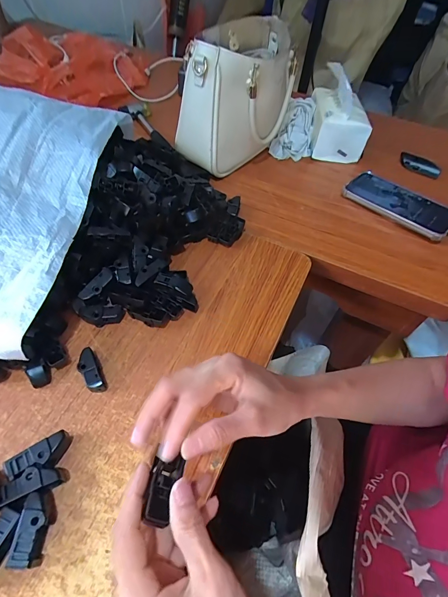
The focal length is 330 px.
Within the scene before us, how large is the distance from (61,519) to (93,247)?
261mm

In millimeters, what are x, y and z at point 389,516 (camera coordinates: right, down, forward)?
(149, 197, 297)

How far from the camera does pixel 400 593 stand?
24.5 cm

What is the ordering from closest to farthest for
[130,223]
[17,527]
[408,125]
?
[17,527] < [130,223] < [408,125]

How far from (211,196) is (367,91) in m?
1.92

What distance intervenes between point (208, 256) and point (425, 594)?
38.3 centimetres

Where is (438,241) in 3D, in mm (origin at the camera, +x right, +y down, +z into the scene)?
(310, -83, 475)

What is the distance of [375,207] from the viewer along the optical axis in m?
0.52

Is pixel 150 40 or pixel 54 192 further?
pixel 150 40

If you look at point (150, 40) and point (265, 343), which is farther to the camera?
point (150, 40)

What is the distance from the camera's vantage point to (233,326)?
0.39m

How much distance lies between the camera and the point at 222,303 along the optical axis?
15.93 inches

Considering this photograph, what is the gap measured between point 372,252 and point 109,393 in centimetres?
39.3

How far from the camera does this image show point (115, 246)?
0.38 metres

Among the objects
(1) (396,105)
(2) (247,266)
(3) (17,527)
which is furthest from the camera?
(1) (396,105)

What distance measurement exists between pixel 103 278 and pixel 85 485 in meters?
0.20

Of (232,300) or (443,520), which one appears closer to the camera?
(443,520)

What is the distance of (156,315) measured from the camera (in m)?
0.37

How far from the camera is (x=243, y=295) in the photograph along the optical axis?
41.2 cm

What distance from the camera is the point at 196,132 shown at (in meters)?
0.49

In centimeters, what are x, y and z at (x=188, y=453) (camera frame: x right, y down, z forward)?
(-2.4, 10.3, 21.7)

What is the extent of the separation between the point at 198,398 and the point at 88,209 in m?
0.26

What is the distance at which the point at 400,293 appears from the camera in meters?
0.44
